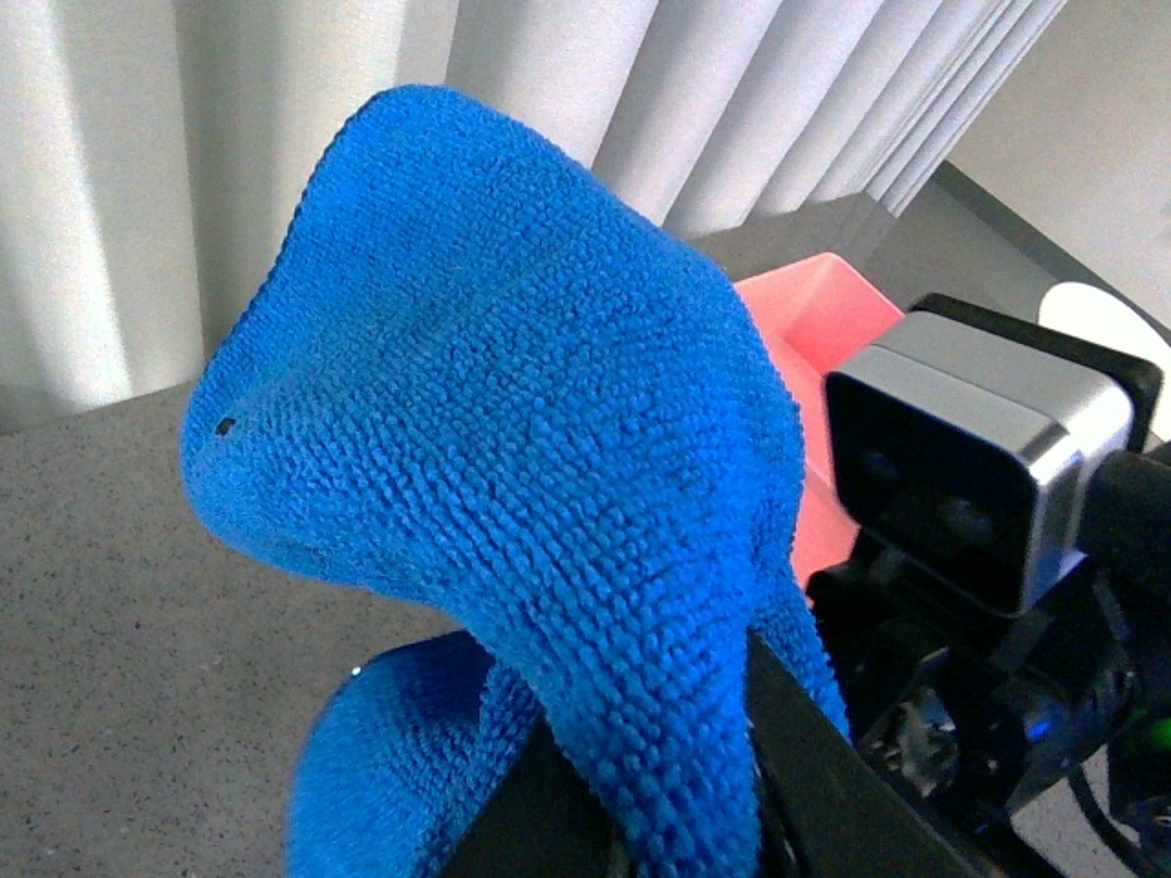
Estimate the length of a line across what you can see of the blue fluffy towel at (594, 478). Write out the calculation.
Physical size ≈ 8.6 cm
Opposite edges: (220, 536), (800, 447)
Size in pixels = √((800 - 220)² + (536 - 447)²) = 587 px
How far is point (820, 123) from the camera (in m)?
0.793
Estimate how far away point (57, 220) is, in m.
0.370
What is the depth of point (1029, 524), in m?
0.125
